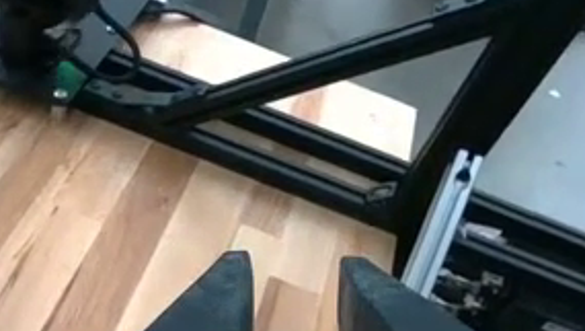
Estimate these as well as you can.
Question: Let me know the depth of pixel <327, 270>. Report lengths in meters.
Answer: Depth: 0.546 meters.

Question: Which has more distance from the camera: pixel <413, 79> or pixel <81, 274>?
Answer: Pixel <413, 79> lies farther out.

Question: Who is nearer to the camera, pixel <386, 1> or pixel <296, 235>?
Answer: Should be pixel <296, 235>.

Question: I'd like to know the distance between pixel <413, 79> and pixel <81, 274>. Report lengths in meters.
Answer: approx 1.805 meters

Question: Compute the depth of pixel <179, 175> in camera coordinates. Report lengths in meters.
Answer: It's roughly 0.564 meters from the lens.

Question: how far apart pixel <327, 270> and pixel <296, 235>
Report lengths in meters.
Answer: Roughly 0.040 meters in a straight line.

